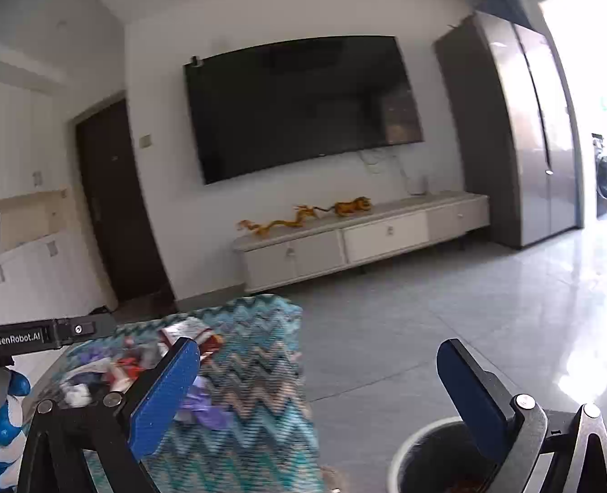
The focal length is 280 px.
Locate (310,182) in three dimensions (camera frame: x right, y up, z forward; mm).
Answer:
(44, 424, 1809)

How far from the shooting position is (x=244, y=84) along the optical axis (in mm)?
1567

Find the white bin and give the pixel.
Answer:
[413, 473]

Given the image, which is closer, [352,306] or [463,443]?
[463,443]

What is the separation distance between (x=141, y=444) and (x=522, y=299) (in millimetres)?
1485

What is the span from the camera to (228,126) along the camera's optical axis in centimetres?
161.8

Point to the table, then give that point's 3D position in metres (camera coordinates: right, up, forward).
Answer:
[250, 450], at (-0.061, -0.218, 0.238)

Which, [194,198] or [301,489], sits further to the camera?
[194,198]

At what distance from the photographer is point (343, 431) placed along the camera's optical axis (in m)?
0.694

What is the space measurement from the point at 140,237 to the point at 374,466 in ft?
8.384

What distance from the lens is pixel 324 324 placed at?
1329 millimetres

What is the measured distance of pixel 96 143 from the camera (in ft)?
6.794

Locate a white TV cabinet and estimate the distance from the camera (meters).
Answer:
(358, 237), 1.659 meters

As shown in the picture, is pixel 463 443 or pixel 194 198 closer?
pixel 463 443

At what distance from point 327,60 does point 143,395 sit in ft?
6.638

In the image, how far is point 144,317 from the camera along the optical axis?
1943mm

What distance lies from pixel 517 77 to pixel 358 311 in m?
1.901

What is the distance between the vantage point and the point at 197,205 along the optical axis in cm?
175.4

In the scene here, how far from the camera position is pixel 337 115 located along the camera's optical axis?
169.9 cm

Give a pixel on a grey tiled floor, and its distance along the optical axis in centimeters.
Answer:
(447,332), 101.8 centimeters

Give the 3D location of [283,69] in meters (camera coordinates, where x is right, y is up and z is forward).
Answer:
(-0.144, 1.175, 1.577)
